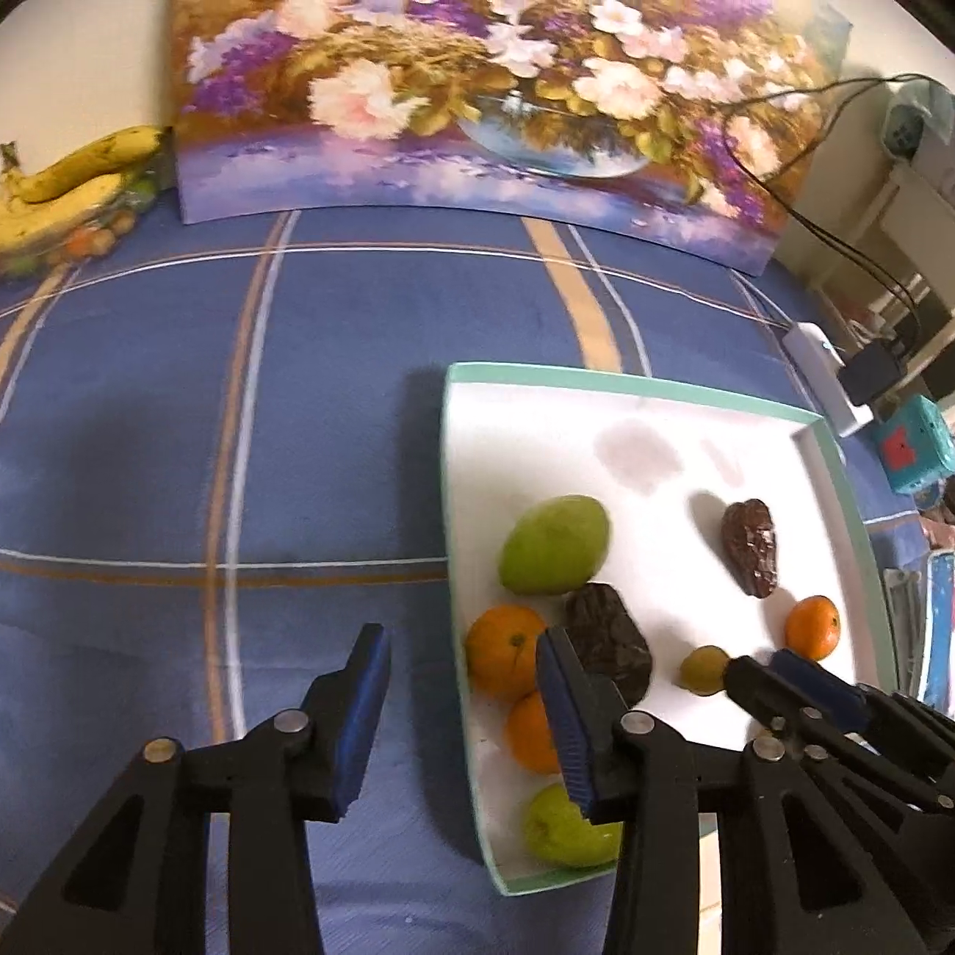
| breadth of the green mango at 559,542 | 43 mm |
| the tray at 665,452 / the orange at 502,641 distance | 158 mm |
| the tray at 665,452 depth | 243 mm |
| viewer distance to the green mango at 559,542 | 172 mm |
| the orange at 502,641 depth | 160 mm |
